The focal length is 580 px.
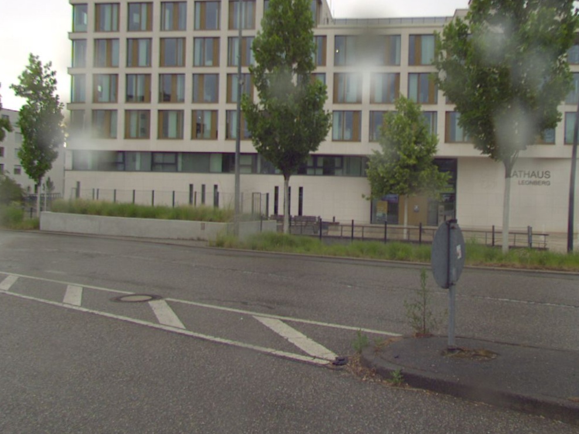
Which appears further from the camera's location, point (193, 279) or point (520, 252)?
point (520, 252)

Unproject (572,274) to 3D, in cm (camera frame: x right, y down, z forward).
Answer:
(575, 113, 1177)

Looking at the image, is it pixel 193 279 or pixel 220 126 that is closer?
pixel 193 279

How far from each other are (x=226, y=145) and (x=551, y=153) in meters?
28.0

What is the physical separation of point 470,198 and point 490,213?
6.86 ft

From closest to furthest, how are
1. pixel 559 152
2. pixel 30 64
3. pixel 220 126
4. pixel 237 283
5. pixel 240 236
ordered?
pixel 237 283 < pixel 240 236 < pixel 30 64 < pixel 559 152 < pixel 220 126

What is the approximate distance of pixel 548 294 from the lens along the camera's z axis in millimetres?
9147

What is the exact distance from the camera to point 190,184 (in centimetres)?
5383

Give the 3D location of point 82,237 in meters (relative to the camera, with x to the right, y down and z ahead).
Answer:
(-7.74, 0.73, 22.25)

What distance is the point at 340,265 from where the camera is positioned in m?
14.9

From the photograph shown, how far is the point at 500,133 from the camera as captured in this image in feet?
48.6

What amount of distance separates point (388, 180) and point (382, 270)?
1565cm

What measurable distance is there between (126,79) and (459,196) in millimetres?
32367

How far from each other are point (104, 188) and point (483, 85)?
153 feet

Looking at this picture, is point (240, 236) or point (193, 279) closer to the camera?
point (193, 279)

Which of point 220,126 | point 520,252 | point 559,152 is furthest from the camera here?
point 220,126

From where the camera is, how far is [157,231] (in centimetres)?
2075

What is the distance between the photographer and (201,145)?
53.3 m

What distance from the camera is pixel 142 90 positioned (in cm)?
5485

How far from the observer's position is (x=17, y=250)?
17.5 meters

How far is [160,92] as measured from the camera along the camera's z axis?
177 ft

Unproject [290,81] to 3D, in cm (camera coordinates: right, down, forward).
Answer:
(6, -404, 1770)

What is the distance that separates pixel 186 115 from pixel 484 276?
45001 mm
